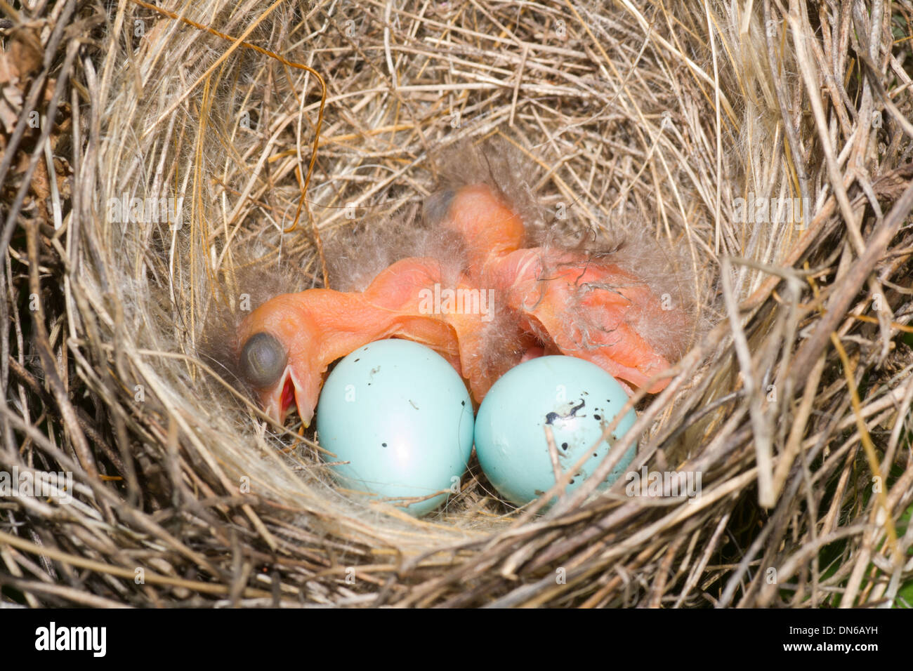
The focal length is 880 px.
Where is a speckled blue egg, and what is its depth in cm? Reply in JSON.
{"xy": [397, 424], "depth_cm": 8.9}
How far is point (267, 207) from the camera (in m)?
0.109
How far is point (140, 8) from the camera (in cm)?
9.7
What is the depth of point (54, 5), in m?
0.088
